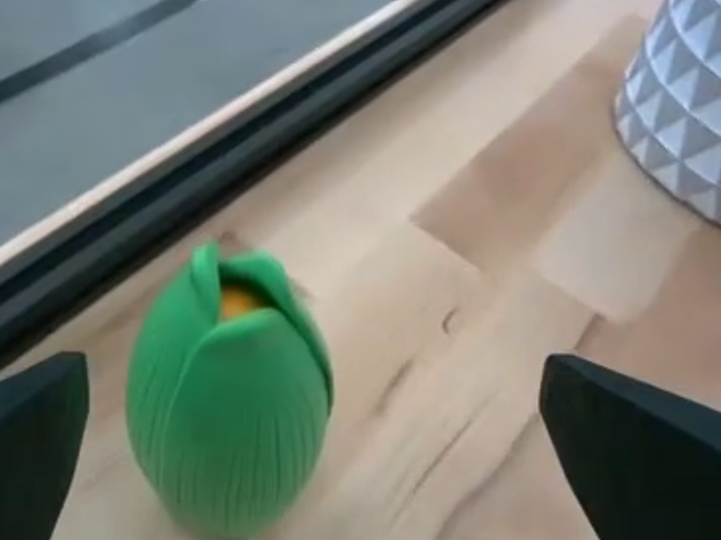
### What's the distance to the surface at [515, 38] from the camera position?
~401 millimetres

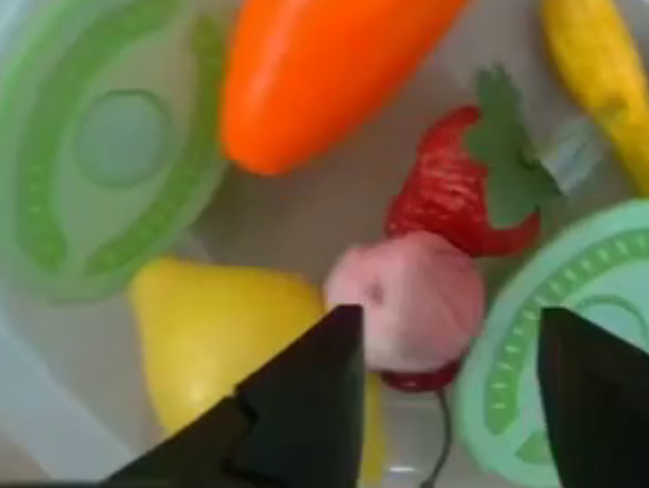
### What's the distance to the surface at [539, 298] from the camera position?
~162 millimetres

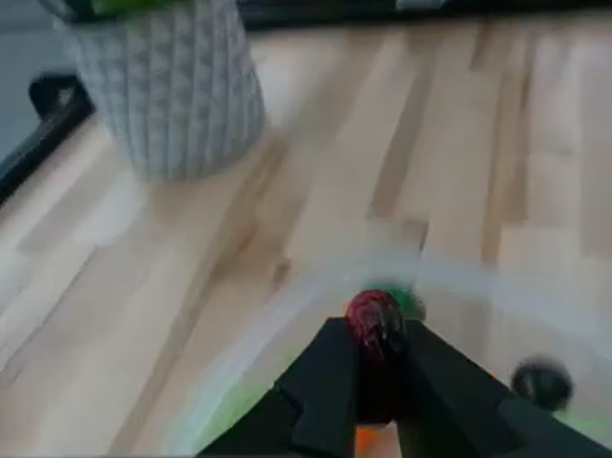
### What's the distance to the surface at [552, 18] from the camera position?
~552 millimetres

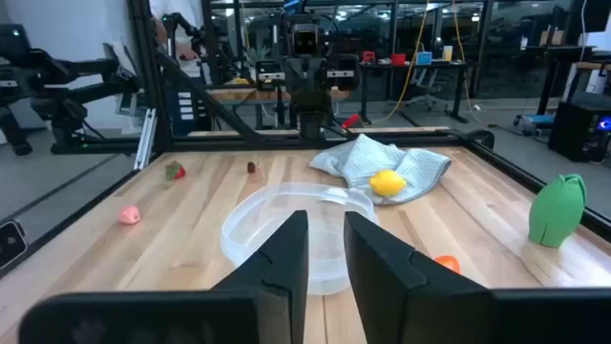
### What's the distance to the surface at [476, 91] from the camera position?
~4845 millimetres

